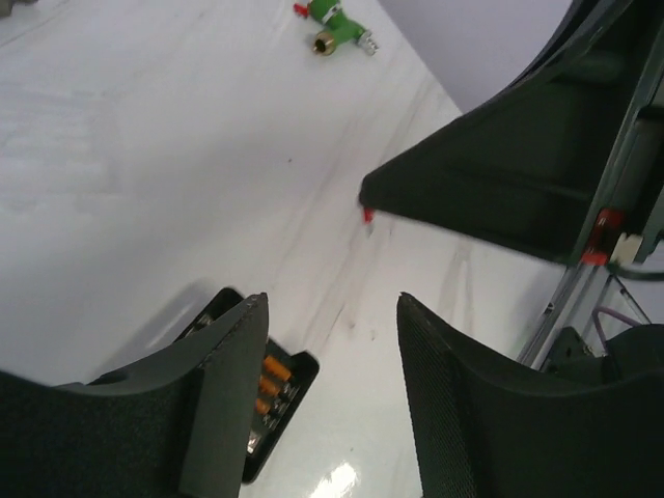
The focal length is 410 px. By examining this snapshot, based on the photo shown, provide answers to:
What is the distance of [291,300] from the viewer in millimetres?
321

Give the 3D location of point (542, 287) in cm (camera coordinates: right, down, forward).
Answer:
(27.0, 4.8, 52.1)

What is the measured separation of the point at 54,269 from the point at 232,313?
0.187 meters

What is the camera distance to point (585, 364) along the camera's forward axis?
0.443m

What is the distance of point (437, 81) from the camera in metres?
0.617

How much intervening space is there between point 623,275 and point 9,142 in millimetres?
764

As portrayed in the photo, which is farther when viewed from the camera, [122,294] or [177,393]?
[122,294]

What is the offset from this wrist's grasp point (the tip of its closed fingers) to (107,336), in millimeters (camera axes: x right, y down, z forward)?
(-130, 34, 94)

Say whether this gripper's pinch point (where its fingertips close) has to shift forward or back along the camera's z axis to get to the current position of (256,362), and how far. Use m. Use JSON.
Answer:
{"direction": "back", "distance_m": 0.020}

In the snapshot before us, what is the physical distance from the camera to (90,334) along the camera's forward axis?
9.44 inches

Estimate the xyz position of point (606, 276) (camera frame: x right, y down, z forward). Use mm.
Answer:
(418, 39, 613)

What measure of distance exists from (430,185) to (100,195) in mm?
235

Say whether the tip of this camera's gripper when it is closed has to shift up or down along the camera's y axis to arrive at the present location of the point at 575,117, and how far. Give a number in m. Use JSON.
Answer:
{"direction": "up", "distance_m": 0.061}

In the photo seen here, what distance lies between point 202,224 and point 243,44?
226 millimetres

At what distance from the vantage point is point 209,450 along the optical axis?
3.27 inches

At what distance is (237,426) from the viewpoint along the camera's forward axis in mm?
105

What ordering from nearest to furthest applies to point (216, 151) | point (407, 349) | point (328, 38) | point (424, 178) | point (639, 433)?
point (639, 433) < point (407, 349) < point (424, 178) < point (216, 151) < point (328, 38)

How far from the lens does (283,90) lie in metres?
0.423

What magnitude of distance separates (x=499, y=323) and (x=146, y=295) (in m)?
0.359

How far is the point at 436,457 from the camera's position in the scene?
9.2 cm

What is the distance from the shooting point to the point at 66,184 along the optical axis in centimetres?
27.0

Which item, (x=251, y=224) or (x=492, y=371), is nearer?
(x=492, y=371)

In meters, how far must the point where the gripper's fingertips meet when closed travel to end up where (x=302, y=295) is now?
0.181

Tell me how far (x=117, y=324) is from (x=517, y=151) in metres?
0.239

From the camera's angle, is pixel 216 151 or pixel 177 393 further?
pixel 216 151

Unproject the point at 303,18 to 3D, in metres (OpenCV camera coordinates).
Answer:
(-0.036, -0.288, 0.499)

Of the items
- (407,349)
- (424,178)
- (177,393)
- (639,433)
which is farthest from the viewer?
(424,178)
